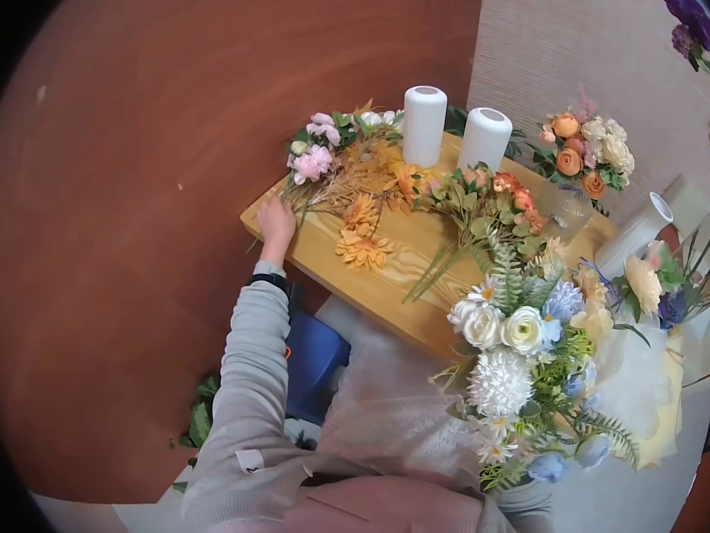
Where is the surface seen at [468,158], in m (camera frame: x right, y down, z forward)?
(0.223, -0.218, 0.480)

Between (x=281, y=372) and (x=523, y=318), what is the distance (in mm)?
326

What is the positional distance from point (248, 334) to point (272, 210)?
0.842 ft

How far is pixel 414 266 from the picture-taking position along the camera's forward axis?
0.500m

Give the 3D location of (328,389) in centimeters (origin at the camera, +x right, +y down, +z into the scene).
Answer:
(-8.7, 36.7, 75.3)

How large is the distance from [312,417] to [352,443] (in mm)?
304

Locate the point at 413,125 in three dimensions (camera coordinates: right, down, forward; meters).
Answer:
(0.128, -0.324, 0.554)

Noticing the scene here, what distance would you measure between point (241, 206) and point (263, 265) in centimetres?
26.5

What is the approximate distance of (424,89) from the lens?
50.2 centimetres

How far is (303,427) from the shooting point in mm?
976

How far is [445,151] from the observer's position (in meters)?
0.701

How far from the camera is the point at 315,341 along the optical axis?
73.2cm

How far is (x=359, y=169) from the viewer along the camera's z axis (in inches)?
23.56

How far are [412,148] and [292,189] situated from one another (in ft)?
1.001

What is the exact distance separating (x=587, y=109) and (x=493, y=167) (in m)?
0.237

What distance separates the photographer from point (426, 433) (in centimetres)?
45.5

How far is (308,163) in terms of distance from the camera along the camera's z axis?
0.539m

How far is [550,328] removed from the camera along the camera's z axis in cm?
16.5
